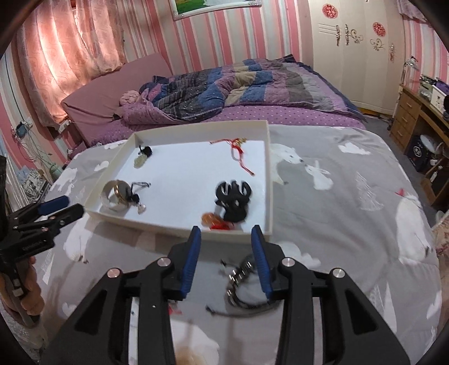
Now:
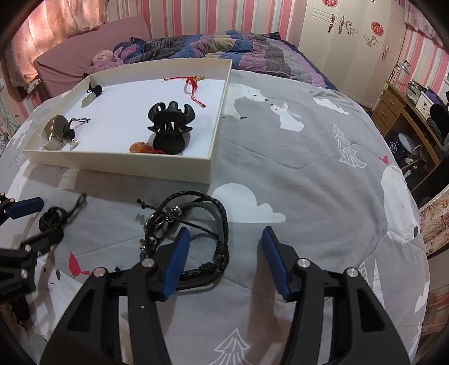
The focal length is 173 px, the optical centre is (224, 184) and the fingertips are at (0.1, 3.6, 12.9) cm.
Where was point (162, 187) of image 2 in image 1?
[236, 249]
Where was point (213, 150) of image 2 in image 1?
[273, 224]
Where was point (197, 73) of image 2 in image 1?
[238, 135]
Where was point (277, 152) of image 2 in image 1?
[314, 212]
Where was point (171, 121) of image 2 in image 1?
[235, 200]
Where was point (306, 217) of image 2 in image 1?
[336, 260]
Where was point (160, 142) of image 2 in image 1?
[228, 216]
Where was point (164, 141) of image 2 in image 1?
[231, 215]
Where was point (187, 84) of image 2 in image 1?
[233, 148]
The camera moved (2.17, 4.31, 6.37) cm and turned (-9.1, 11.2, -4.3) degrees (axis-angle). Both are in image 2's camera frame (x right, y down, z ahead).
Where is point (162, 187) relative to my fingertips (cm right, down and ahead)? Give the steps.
Match in image 1: (236, 249)
Lens distortion: too large to triangulate
Depth by eye ≈ 14.3 cm
Right of the camera ≈ -5.4 cm
Down from the camera ≈ 0.3 cm
Offset = (right, down, depth) − fingertips = (-5.4, 0.3, 14.3) − (0.1, 3.6, 12.9) = (-5.5, -3.3, 1.4) cm
Is that point where the fingertips would close? no
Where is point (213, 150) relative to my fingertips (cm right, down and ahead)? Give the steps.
Match in image 1: (273, 224)
Lens distortion: small
With the camera's turn undone = (273, 224) rotated by (9.1, -11.2, 4.3) degrees = (235, 197)
Parallax in y = 197 − 150 = 47 px
Pixels from centre = 197 − 184 = 13 px
Depth = (focal length × move down − pixels from centre × move ahead) ÷ parallax = (173 × 4.31 − 13 × 6.37) ÷ 47 = (745.63 − 82.81) ÷ 47 = 662.82 ÷ 47 = 14.1 cm
Right of the camera = (x − centre x) × depth ÷ focal length = (213 − 224) × 14.1 ÷ 173 = -0.9 cm
Down from the camera = (y − centre y) × depth ÷ focal length = (150 − 184) × 14.1 ÷ 173 = -2.8 cm
Offset = (right, down, depth) − fingertips = (-0.9, -2.8, 14.1) − (0.1, 3.6, 12.9) = (-1.0, -6.4, 1.2) cm
Is that point where the fingertips would close? no
